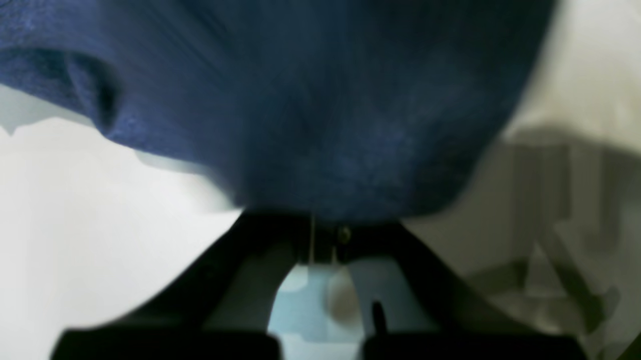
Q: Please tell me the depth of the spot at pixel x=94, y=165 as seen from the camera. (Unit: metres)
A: 0.117
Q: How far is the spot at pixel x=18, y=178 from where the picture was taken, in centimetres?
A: 12.0
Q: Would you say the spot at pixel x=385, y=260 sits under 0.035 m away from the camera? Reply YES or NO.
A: NO
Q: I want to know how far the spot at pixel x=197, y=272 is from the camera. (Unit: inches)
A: 2.4
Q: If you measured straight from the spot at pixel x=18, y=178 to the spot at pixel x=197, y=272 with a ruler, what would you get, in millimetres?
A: 128
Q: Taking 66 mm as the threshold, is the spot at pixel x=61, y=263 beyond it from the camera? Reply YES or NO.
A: YES
